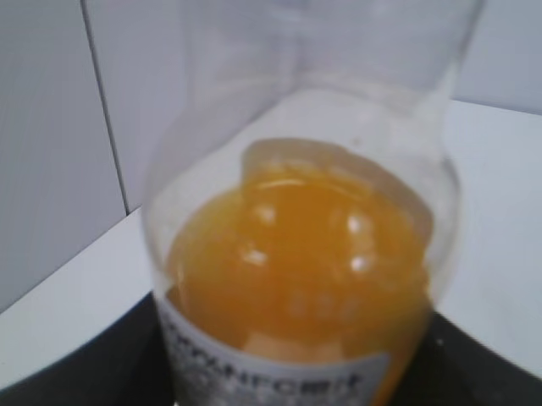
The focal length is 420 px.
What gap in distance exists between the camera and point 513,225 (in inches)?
14.39

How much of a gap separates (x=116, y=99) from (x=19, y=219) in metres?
0.114

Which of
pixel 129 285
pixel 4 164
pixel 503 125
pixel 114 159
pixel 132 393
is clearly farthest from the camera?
pixel 503 125

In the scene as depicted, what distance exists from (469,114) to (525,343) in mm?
364

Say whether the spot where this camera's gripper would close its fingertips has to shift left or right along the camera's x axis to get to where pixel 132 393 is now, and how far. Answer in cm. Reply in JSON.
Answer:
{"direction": "left", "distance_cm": 2.7}

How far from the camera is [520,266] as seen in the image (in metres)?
0.323

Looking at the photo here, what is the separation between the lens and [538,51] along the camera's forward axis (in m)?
0.525

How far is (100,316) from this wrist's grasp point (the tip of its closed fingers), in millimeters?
201

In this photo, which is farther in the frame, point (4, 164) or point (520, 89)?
point (520, 89)

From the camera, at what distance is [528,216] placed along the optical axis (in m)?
0.376

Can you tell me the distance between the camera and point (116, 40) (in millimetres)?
314

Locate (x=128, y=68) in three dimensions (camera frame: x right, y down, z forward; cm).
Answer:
(-11.4, -9.6, 33.3)

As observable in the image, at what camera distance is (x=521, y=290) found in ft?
0.997

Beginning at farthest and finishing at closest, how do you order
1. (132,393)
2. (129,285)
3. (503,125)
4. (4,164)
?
(503,125)
(129,285)
(4,164)
(132,393)

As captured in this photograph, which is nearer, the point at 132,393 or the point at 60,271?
the point at 132,393

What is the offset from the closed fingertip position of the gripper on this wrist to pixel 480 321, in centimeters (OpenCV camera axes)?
(13.6, 5.4, 16.0)

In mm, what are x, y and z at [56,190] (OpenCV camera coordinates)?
(-155, 2, 302)

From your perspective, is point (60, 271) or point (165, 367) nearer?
point (165, 367)

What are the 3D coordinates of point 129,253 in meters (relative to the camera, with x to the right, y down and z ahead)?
(-0.111, 0.051, 0.328)

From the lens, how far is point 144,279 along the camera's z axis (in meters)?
0.306

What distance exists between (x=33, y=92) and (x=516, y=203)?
1.333 feet

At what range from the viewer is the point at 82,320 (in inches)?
10.81

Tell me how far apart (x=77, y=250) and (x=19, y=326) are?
7.5 centimetres

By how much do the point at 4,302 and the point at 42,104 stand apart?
0.135 m

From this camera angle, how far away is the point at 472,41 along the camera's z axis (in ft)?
1.812

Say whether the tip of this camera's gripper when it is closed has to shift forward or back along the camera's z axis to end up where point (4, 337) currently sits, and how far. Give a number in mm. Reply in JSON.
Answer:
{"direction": "forward", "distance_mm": 142}

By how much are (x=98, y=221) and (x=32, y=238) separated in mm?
59
